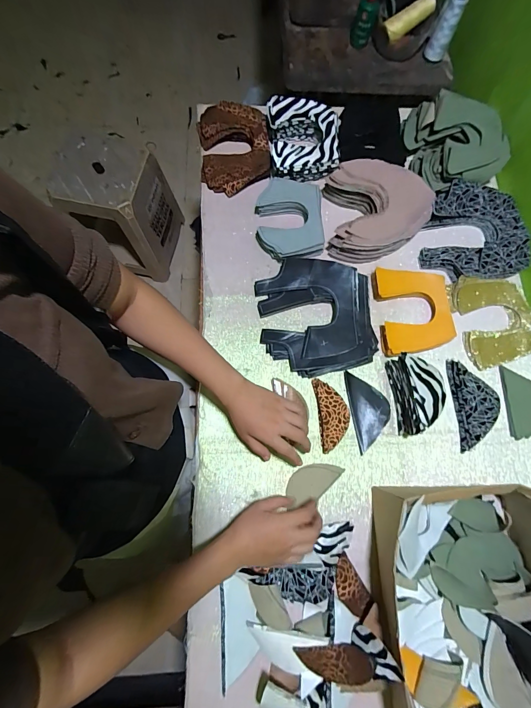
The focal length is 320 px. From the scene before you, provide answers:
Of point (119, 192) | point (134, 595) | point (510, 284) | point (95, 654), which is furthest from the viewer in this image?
point (119, 192)

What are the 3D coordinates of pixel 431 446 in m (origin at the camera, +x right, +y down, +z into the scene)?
(0.275, 0.152, 0.532)

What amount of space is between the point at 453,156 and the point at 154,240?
3.068 feet

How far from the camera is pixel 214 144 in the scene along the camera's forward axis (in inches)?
25.72

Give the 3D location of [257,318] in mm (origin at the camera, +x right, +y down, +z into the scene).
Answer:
(-15, -64, 575)

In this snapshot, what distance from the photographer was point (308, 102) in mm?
616

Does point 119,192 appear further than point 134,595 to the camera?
Yes

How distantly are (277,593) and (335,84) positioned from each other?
3.265 ft

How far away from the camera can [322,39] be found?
748mm

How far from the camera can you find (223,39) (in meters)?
1.680

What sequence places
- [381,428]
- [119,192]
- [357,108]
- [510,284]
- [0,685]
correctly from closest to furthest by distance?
[0,685] → [381,428] → [510,284] → [357,108] → [119,192]

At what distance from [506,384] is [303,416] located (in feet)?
1.208

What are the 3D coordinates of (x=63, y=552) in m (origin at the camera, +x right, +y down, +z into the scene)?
(-0.144, 0.141, 0.229)

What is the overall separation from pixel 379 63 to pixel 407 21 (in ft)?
0.278

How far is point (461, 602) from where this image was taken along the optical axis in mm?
431

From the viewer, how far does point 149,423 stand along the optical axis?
34.9cm

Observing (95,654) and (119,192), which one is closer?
(95,654)

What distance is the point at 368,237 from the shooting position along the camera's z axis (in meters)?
0.564

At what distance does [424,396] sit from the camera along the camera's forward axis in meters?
0.478

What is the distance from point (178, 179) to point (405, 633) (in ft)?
5.492

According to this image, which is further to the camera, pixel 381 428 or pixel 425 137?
pixel 425 137

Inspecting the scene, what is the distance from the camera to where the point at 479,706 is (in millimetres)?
408

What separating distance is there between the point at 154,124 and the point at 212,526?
5.871 feet
